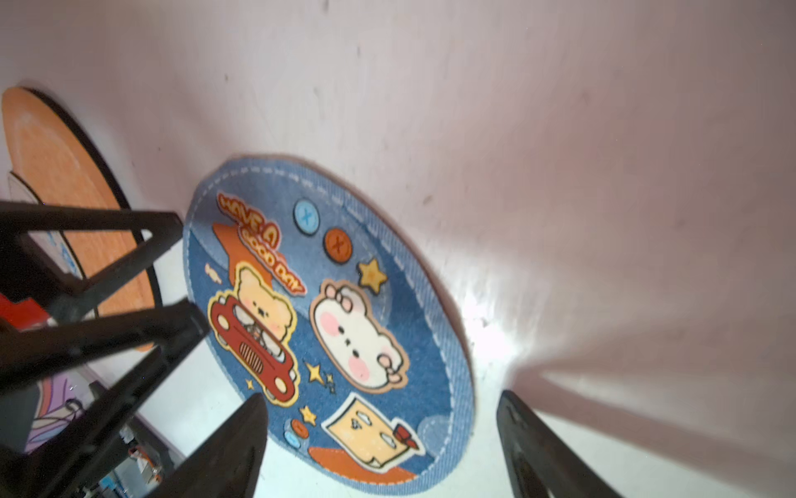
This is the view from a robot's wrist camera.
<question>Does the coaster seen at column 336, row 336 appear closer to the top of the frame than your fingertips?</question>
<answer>yes</answer>
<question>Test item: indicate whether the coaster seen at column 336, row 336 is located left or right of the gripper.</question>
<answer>left</answer>
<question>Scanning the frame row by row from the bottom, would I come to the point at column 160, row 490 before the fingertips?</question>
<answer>yes</answer>
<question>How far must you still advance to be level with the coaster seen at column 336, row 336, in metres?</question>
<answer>roughly 0.04 m</answer>
